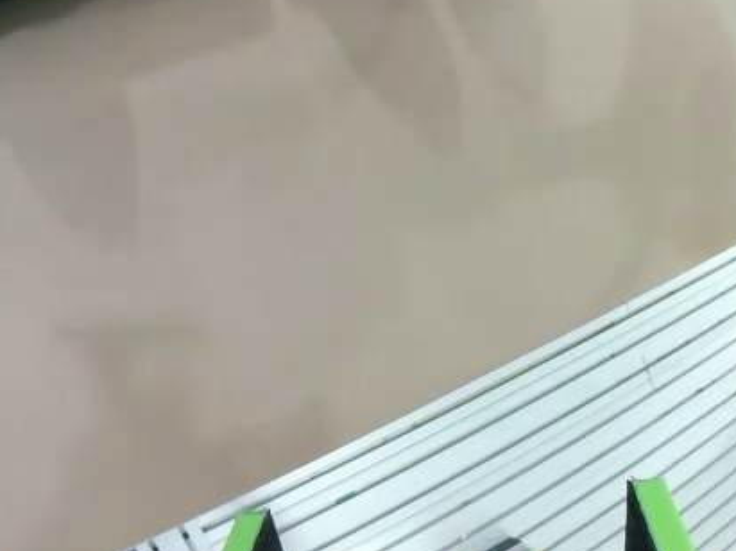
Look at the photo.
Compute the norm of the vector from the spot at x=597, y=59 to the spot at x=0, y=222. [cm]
Roughly 45.7 cm.
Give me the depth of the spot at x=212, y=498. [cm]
I'd say 38.8 cm.
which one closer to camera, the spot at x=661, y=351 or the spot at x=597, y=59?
The closer one is the spot at x=597, y=59.
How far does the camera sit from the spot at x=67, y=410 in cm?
Estimated at 36.9 cm.
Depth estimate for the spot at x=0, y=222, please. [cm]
The camera is 36.5 cm from the spot at x=0, y=222.
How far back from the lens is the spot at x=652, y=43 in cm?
That's 51.3 cm.
